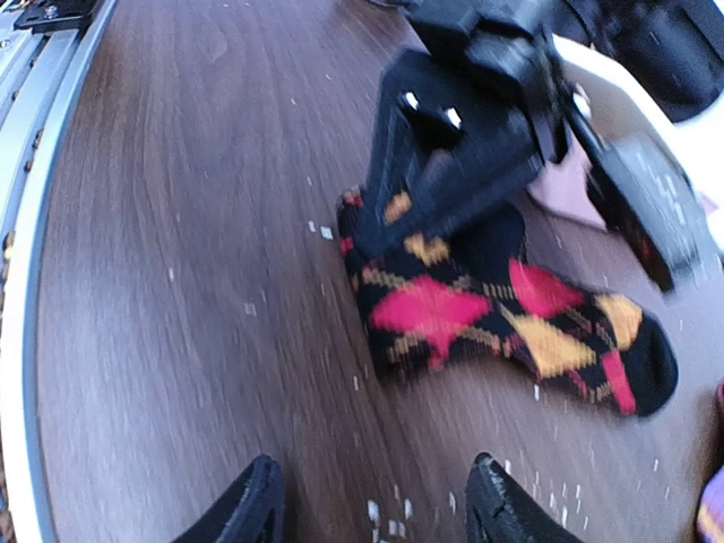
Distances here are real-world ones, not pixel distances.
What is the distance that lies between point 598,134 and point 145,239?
7.32 inches

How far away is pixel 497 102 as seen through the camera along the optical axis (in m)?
0.119

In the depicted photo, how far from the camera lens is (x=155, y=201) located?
0.483 feet

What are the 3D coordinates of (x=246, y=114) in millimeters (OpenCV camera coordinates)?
(-68, -87, 197)

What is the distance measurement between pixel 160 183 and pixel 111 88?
91mm

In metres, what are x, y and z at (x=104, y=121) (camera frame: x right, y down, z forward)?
(-0.139, -0.078, 0.160)

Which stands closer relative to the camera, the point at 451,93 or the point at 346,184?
the point at 451,93

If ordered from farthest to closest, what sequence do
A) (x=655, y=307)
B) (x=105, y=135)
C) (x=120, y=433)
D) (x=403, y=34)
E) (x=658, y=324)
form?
(x=403, y=34) > (x=655, y=307) > (x=658, y=324) > (x=105, y=135) > (x=120, y=433)

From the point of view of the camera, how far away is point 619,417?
0.172 metres

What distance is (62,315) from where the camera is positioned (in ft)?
0.353

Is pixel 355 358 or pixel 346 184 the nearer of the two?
pixel 355 358

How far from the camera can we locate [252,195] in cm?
16.8

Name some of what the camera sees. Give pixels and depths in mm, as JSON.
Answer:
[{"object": "argyle sock", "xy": [532, 328], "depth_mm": 170}]

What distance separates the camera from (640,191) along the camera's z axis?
95mm

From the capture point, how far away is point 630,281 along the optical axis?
25.1cm

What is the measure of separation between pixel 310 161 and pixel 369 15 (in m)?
0.280

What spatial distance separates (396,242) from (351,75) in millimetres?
177

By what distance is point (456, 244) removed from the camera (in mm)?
184
